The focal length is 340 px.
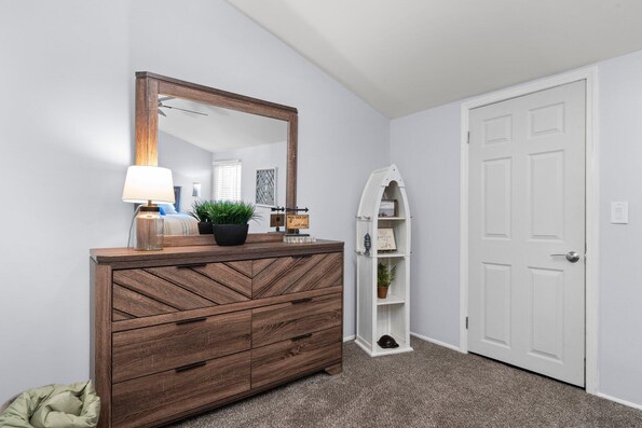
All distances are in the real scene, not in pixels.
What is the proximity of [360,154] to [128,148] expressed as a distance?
196 cm

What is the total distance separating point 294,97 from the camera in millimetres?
2827

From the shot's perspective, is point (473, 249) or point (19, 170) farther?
point (473, 249)

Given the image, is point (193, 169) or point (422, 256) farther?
point (422, 256)

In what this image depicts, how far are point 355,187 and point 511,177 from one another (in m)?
1.29

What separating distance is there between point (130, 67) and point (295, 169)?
1276 mm

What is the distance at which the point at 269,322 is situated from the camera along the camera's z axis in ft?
6.93

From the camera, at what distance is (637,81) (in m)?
2.07

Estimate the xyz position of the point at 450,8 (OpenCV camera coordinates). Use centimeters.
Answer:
(77, -123, 207)

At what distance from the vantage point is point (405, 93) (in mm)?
3034

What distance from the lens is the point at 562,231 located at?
235cm

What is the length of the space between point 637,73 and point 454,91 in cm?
112

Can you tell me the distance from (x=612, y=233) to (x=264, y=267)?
2.17 metres

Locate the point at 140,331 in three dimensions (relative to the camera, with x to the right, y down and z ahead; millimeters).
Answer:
(-881, 575, 1675)

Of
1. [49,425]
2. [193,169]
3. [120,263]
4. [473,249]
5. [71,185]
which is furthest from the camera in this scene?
[473,249]

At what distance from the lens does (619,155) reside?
83.5 inches

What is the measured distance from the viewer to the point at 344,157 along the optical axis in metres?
3.16

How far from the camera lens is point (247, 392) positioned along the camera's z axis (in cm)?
202

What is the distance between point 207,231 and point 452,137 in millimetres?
2175

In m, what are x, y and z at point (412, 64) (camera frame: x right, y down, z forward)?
(0.70, -1.15, 2.65)

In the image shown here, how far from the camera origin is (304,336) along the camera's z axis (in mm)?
2281

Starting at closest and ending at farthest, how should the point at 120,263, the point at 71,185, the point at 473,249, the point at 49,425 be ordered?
1. the point at 49,425
2. the point at 120,263
3. the point at 71,185
4. the point at 473,249

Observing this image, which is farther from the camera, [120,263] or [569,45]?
[569,45]
